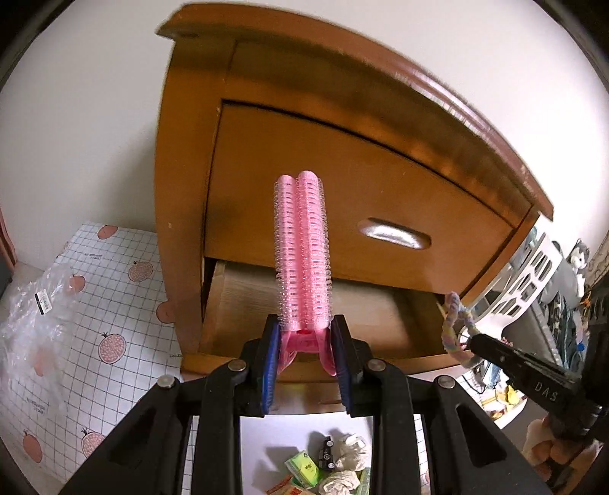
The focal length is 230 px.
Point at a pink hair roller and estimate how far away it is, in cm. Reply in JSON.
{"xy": [301, 227], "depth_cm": 13.3}
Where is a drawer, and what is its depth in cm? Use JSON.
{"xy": [369, 181], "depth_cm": 17.6}
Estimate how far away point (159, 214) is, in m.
0.17
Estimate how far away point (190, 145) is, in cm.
13.4
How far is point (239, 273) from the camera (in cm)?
33.3
